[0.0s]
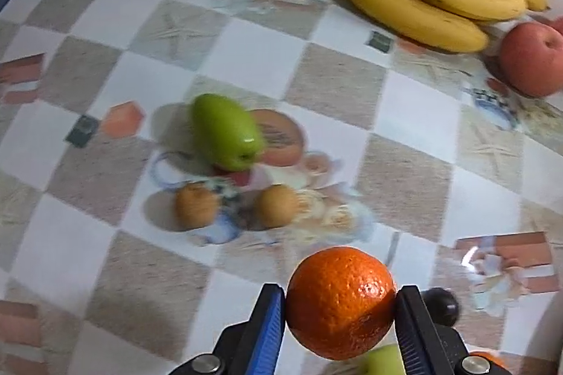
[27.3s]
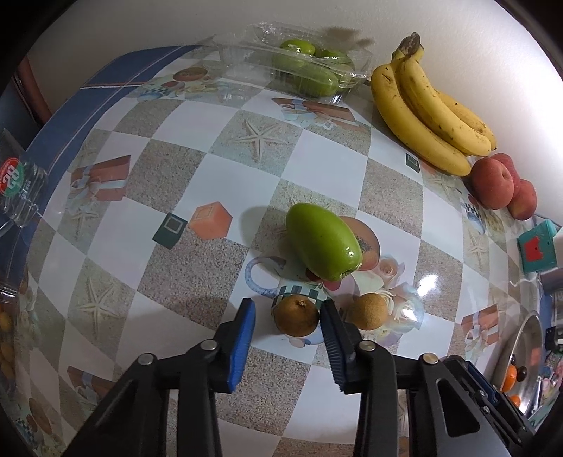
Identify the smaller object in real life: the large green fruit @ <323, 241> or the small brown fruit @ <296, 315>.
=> small brown fruit
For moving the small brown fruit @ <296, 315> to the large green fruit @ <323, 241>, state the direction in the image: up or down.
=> up
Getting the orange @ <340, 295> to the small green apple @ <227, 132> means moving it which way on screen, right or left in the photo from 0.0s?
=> left
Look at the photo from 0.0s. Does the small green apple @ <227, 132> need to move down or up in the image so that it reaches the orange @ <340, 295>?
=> down
